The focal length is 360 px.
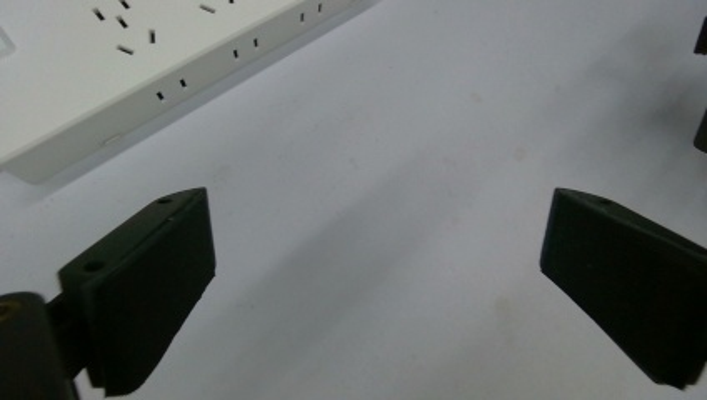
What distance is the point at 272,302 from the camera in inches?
6.62

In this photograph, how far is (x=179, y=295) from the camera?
79mm

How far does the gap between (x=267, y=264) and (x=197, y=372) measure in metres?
0.05

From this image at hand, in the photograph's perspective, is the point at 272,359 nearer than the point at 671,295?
No

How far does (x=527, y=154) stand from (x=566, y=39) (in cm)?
9.9

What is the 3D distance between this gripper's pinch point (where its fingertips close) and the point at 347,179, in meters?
0.08

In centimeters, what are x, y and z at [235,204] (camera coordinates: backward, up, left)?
(-17.8, -0.2, 5.8)

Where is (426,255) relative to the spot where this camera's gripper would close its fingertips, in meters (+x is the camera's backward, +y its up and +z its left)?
(-0.075, -0.027, -0.027)

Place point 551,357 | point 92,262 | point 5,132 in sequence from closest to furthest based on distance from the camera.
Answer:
1. point 92,262
2. point 5,132
3. point 551,357

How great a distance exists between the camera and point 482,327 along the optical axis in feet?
0.60

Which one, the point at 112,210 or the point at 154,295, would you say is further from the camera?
the point at 112,210

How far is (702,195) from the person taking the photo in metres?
0.23

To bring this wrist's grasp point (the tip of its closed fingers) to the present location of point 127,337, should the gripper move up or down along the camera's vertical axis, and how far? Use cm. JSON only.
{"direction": "down", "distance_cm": 2.3}

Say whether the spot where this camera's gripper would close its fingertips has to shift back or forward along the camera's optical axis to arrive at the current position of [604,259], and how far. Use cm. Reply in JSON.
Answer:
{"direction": "back", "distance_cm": 3.4}

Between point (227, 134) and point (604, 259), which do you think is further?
point (227, 134)

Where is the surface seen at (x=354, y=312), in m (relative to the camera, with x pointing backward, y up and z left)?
(-0.173, -0.054, 0.000)

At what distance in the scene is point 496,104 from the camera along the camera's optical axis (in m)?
0.22

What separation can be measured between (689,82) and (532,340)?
0.739 feet

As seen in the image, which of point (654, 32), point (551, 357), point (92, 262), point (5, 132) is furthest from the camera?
point (654, 32)

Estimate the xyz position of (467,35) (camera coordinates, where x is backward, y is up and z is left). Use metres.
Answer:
(-0.232, 0.106, -0.073)

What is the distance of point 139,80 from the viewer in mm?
163

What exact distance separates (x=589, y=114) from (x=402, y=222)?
15.0 cm

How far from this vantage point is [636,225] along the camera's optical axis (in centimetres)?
7.3

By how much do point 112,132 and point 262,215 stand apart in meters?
0.08

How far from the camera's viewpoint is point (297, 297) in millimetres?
171

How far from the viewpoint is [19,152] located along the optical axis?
148 millimetres

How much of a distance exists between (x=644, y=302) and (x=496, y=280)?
12.4cm
